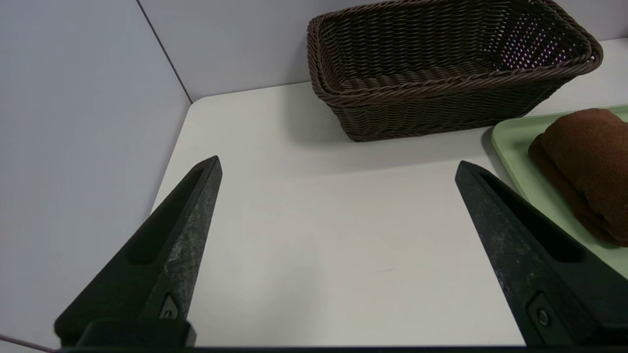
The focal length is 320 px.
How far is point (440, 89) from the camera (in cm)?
31.4
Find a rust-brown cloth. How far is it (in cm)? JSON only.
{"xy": [579, 153], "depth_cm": 30.0}
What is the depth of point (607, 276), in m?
0.07
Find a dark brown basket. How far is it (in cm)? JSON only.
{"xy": [428, 66], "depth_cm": 48.4}
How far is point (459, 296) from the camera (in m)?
0.28
